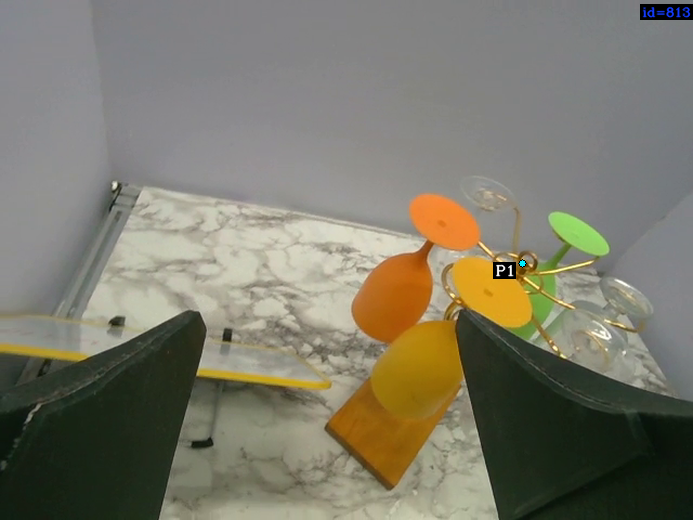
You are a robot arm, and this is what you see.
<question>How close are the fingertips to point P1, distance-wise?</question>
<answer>about 33 centimeters</answer>
